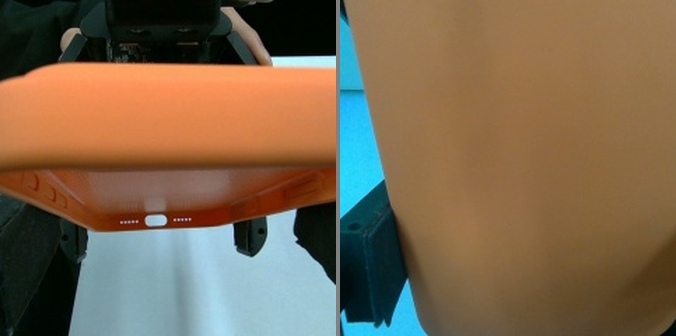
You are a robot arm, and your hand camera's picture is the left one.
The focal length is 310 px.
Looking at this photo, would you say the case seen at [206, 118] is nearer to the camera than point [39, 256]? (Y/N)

Y

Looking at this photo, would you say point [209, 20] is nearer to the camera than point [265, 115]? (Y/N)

N

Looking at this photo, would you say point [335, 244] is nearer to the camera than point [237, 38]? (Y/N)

Y

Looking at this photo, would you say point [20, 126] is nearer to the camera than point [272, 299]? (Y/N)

Y

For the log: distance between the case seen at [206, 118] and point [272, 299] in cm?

21.9 centimeters

